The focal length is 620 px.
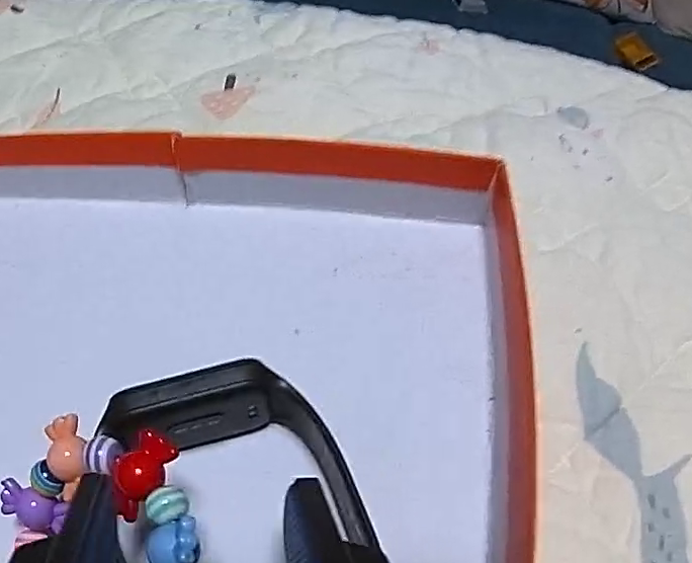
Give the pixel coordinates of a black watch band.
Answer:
(245, 407)

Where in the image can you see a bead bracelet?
[168,549]

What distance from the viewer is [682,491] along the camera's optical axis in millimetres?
165

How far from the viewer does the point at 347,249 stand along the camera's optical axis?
0.21 metres

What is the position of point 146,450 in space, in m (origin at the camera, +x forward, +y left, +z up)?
(0.126, 0.043, -0.037)

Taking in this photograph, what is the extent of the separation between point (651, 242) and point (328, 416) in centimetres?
15.6

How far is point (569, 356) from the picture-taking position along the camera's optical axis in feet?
0.64

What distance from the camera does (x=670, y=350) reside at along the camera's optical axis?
0.20 metres

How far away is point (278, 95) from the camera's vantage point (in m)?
0.28

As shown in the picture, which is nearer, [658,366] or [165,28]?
[658,366]

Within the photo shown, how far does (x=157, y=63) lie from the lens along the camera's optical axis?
0.30m

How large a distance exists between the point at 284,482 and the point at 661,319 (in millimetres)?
148

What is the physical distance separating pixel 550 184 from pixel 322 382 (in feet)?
0.45

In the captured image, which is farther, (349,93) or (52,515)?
(349,93)

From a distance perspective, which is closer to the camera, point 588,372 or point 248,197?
point 588,372

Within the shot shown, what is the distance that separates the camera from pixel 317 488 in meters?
0.12

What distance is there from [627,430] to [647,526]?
3.1cm

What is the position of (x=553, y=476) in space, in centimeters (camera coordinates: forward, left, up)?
(16.8, -6.2, -5.4)

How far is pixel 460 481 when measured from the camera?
16.1 centimetres
